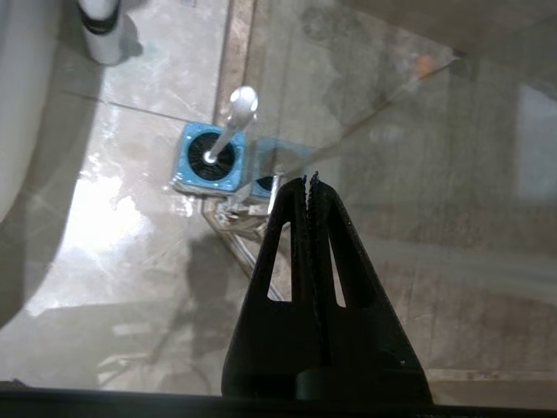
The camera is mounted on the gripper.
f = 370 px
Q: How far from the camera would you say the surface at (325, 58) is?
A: Estimated at 84.7 cm.
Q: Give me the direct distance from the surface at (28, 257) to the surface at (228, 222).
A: It comes to 35.9 cm.
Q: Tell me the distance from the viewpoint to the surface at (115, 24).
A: About 58.0 cm.
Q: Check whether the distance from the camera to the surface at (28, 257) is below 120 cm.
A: yes
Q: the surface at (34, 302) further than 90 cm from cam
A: no
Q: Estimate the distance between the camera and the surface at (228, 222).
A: The depth is 71.4 cm.
